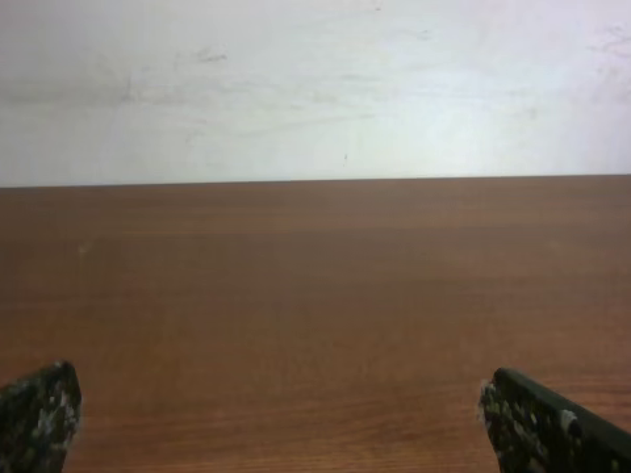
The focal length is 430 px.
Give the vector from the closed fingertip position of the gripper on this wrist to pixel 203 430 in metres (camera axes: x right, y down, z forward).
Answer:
(-0.066, 0.091, 0.175)

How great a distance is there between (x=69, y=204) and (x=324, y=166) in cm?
34.9

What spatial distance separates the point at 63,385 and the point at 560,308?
0.42 metres

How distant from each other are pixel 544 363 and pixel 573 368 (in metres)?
0.02

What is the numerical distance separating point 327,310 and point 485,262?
19.0 cm

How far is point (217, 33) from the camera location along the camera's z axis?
0.52m

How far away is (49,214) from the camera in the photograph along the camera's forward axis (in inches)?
20.00

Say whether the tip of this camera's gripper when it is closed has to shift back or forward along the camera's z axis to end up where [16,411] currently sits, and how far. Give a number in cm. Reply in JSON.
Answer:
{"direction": "back", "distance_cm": 2.5}

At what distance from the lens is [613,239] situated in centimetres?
51.2

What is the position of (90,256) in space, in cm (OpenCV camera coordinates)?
(-23.8, 2.1, 43.5)

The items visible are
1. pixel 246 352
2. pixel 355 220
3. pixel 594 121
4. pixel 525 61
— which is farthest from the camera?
pixel 594 121

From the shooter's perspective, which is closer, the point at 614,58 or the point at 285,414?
the point at 285,414

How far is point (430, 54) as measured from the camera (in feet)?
1.86

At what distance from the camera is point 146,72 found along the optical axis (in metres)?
0.53

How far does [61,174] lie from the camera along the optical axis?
578mm

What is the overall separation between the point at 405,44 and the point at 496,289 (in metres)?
0.34

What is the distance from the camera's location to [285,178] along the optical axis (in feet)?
2.05

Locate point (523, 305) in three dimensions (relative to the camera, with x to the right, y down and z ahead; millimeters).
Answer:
(189, 63, 397)

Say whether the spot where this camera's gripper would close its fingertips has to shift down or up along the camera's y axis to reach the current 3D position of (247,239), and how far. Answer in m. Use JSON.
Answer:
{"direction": "up", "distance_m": 0.030}

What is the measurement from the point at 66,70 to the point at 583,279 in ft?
2.09

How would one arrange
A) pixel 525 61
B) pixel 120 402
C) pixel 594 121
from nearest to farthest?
pixel 120 402
pixel 525 61
pixel 594 121

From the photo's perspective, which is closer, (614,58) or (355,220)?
(355,220)

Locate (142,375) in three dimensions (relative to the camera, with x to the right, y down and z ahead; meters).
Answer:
(-0.127, 0.102, 0.306)

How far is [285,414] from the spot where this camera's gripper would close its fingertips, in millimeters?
209

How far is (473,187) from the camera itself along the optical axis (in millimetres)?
627

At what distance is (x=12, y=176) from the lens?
570mm

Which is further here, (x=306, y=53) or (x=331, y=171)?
(x=331, y=171)
